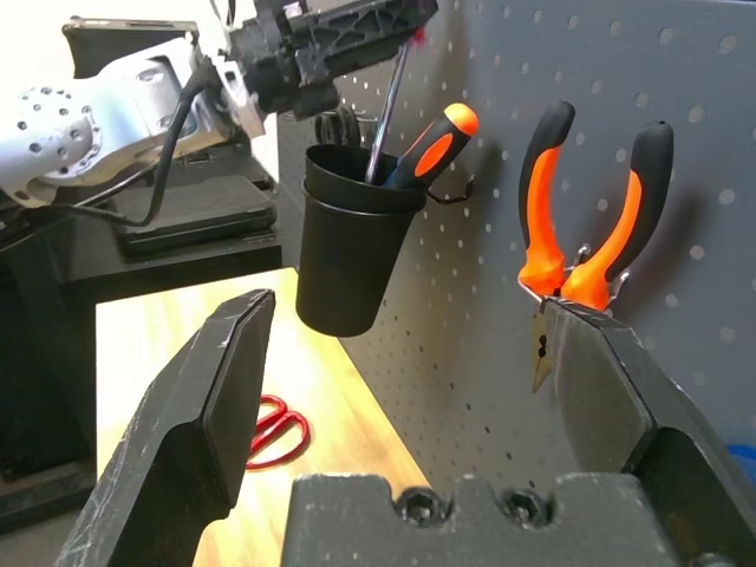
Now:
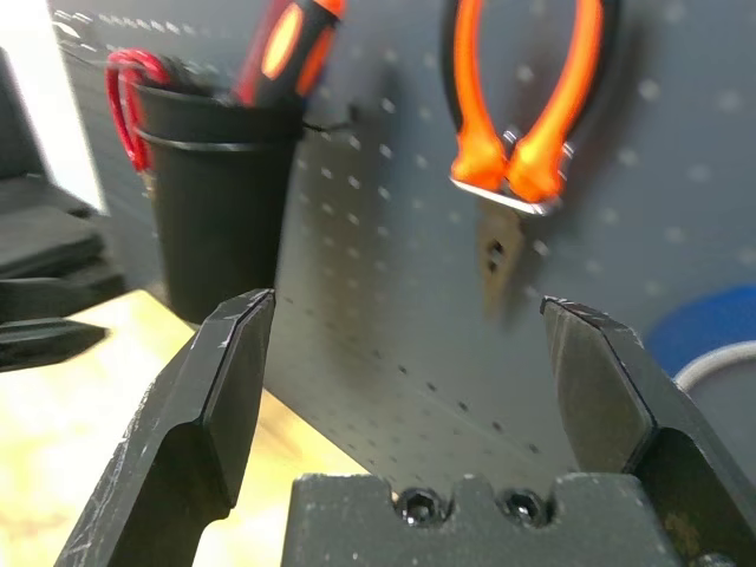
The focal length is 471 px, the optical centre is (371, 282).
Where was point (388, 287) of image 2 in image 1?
[469, 335]
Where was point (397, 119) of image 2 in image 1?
[500, 204]
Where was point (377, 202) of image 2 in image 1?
[474, 264]
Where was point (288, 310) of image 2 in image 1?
[394, 325]
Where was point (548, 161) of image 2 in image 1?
[591, 287]
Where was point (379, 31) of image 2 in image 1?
[500, 133]
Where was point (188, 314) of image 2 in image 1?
[308, 321]
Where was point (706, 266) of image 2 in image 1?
[718, 414]
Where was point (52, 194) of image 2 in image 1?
[247, 164]
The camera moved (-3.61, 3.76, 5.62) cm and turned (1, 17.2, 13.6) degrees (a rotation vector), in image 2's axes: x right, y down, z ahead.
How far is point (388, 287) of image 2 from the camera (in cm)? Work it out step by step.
Match in image 1: (469, 335)
Lens distortion: small
With the camera's turn undone = (469, 335) rotated by (-1, -17.2, -13.6) degrees = (338, 335)
Disparity in x = 338 - 388 = -50 px
Pixels from centre = 338 - 371 = -33 px
Depth = (focal length * move right - pixels from centre * move ahead) / disparity = (471 * (-3.61) - (-33) * 5.62) / (-50) = (-1700.31 - (-185.46)) / (-50) = -1514.85 / (-50) = 30.3 cm
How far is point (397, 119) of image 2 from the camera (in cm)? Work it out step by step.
Match in image 1: (500, 204)
Lens distortion: small
With the camera's turn undone = (500, 204) rotated by (-1, -17.2, -13.6) degrees = (337, 204)
Disparity in y = 204 - 119 = 85 px
Pixels from centre = 204 - 282 = -78 px
Depth = (focal length * move down - pixels from centre * move ahead) / disparity = (471 * 3.76 - (-78) * 5.62) / 85 = (1770.96 - (-438.36)) / 85 = 2209.32 / 85 = 26.0 cm
